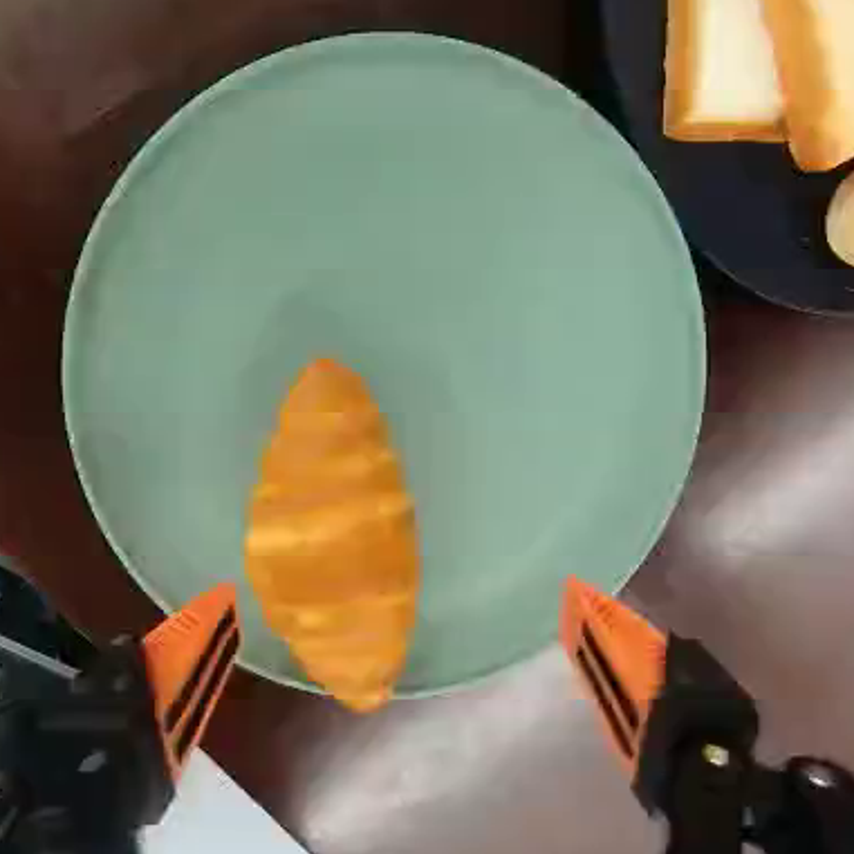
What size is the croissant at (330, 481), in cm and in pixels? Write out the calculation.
Real span ≈ 13.2 cm
Opposite edges: (330, 359), (330, 695)
Span in the image = 695 - 359 = 336 px
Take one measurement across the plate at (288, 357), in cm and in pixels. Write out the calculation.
Real span ≈ 25.4 cm
Opposite edges: (66, 345), (702, 380)
Span in the image = √((702 - 66)² + (380 - 345)²) = 637 px
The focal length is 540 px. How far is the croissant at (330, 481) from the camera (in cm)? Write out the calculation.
Depth = focal length · real span / span in the image = 540 · 13.2 / 336 = 21.2 cm
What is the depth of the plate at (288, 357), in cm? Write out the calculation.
Depth = focal length · real span / span in the image = 540 · 25.4 / 637 = 21.5 cm
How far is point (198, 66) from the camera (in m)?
0.191
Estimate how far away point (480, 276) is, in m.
0.221
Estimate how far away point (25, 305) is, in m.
0.201
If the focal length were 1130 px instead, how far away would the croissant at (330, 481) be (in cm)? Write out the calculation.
Depth = focal length · real span / span in the image = 1130 · 13.2 / 336 = 44.4 cm
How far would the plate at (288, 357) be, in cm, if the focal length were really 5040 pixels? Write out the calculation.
Depth = focal length · real span / span in the image = 5040 · 25.4 / 637 = 201.0 cm
